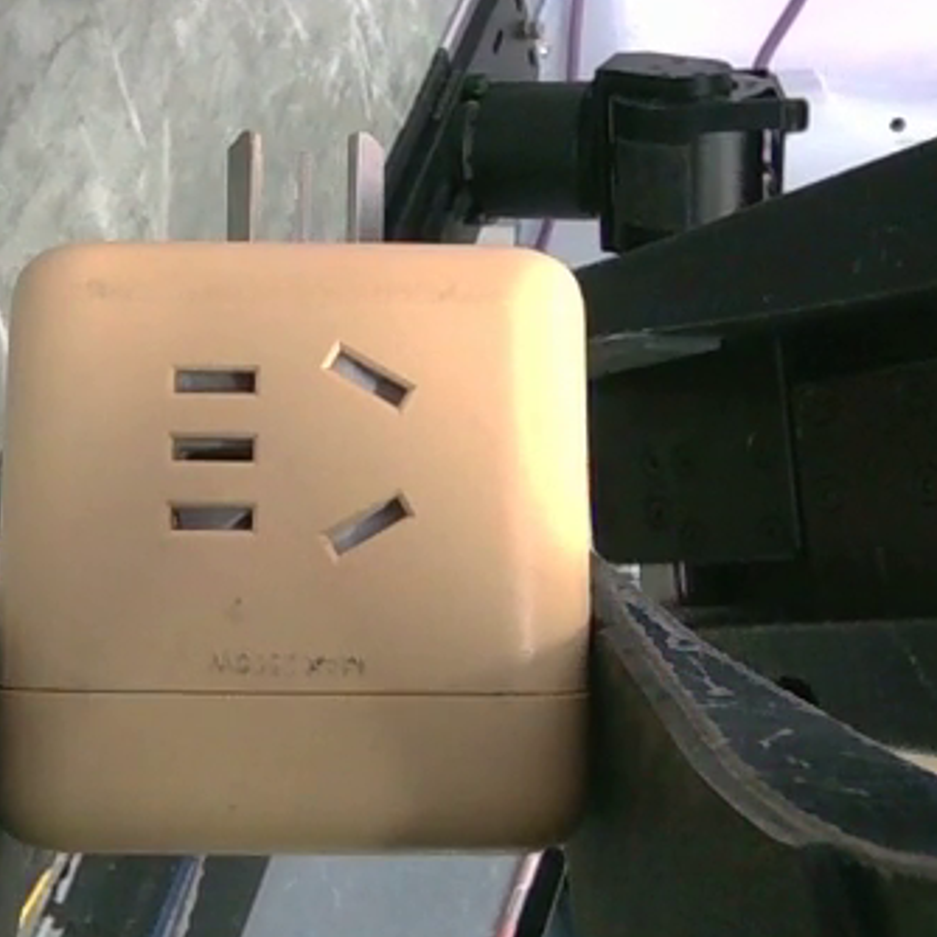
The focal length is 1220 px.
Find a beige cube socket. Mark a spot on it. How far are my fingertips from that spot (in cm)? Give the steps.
Where the fingertips would meet: pixel (309, 562), depth: about 14.9 cm
Beige cube socket: pixel (298, 523), depth: about 11.1 cm
Forward = object depth - fingertip depth = 11.1 - 14.9 = -3.8 cm
Right of the fingertips: about 0.1 cm
Down from the fingertips: about -0.8 cm
Straight-line distance = sqrt(forward^2 + right^2 + down^2) = sqrt((-3.8)^2 + 0.1^2 + (-0.8)^2) = 3.9 cm
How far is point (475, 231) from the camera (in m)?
0.578
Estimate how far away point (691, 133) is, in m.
0.489
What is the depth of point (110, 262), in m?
0.113
